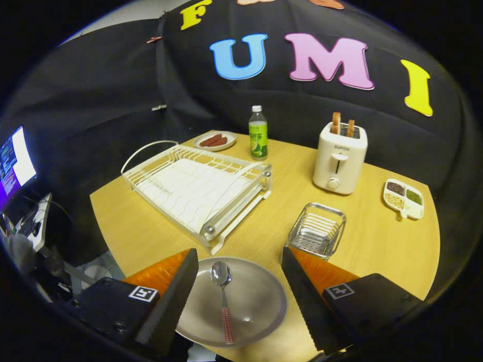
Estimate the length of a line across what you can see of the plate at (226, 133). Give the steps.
Physical size ≈ 19.9 cm
Edge pixels: (193, 143), (236, 138)
Apparent size = √((236 − 193)² + (143 − 138)²) = 43 px
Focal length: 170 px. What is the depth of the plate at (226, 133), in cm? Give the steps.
Distance = focal length × physical size ÷ apparent size = 170 × 19.9 ÷ 43 = 78.7 cm
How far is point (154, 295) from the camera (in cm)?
6.1
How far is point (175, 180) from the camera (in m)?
0.507
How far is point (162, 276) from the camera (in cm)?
8.9
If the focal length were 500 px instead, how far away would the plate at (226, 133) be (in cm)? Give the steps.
Distance = focal length × physical size ÷ apparent size = 500 × 19.9 ÷ 43 = 231.4 cm
